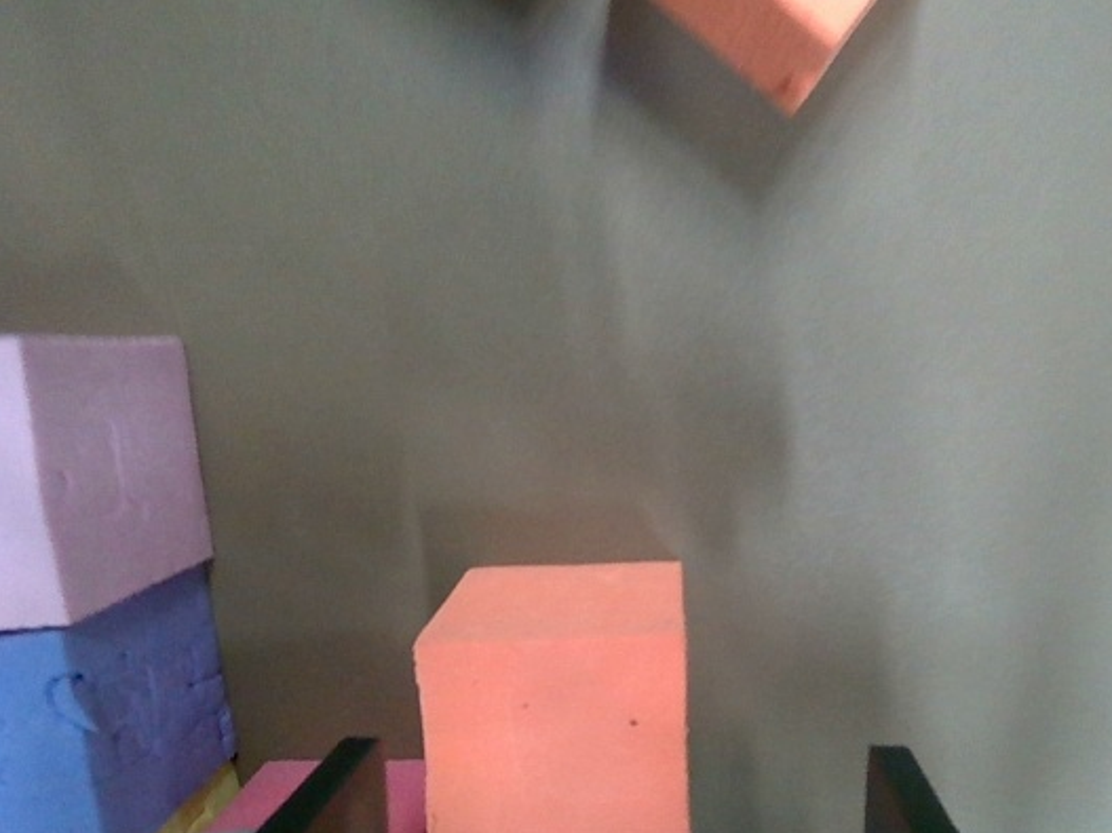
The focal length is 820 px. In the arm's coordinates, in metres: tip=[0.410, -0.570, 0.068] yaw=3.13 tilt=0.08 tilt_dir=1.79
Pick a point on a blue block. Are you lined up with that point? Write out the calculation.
Blue block: at (102, 726)
Going straight down, the gripper lands at: (631, 743)
Gap right in the picture ≈ -0.124 m
Gap up in the picture ≈ 0.003 m
Picture right, in the arm's axes = (cos(yaw), sin(yaw)) = (cos(3.13), sin(3.13)) = (-1.000, 0.012)
Picture up, in the arm's axes = (-sin(yaw), cos(yaw)) = (-0.012, -1.000)
Move = gap right × picture right + gap up × picture up = -0.124 × (-1.000, 0.012) + 0.003 × (-0.012, -1.000) = (0.124, -0.004) m
Target = tip + move = (0.410, -0.570) + (0.124, -0.004) = (0.534, -0.574) m
Length of the move = √(0.124² + (-0.004)²) = 0.124 m
Lined up (within 0.02 m)? 0.124 ≥ 0.02, so no
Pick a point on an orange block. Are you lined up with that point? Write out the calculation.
Orange block: at (560, 711)
Going straight down, the gripper lands at: (631, 743)
Gap right in the picture ≈ -0.016 m
Gap up in the picture ≈ 0.009 m
Picture right, in the arm's axes = (cos(yaw), sin(yaw)) = (cos(3.13), sin(3.13)) = (-1.000, 0.012)
Picture up, in the arm's axes = (-sin(yaw), cos(yaw)) = (-0.012, -1.000)
Move = gap right × picture right + gap up × picture up = -0.016 × (-1.000, 0.012) + 0.009 × (-0.012, -1.000) = (0.016, -0.009) m
Target = tip + move = (0.410, -0.570) + (0.016, -0.009) = (0.426, -0.579) m
Length of the move = √(0.016² + (-0.009)²) = 0.018 m
Lined up (within 0.02 m)? 0.018 < 0.02, so yes
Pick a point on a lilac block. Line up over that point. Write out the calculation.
Lilac block: at (93, 473)
Going straight down, the gripper lands at: (631, 743)
Gap right in the picture ≈ -0.124 m
Gap up in the picture ≈ 0.061 m
Picture right, in the arm's axes = (cos(yaw), sin(yaw)) = (cos(3.13), sin(3.13)) = (-1.000, 0.012)
Picture up, in the arm's axes = (-sin(yaw), cos(yaw)) = (-0.012, -1.000)
Move = gap right × picture right + gap up × picture up = -0.124 × (-1.000, 0.012) + 0.061 × (-0.012, -1.000) = (0.123, -0.062) m
Target = tip + move = (0.410, -0.570) + (0.123, -0.062) = (0.533, -0.632) m
Length of the move = √(0.123² + (-0.062)²) = 0.138 m
Lined up to begin with (within 0.02 m)? 0.138 ≥ 0.02, so no
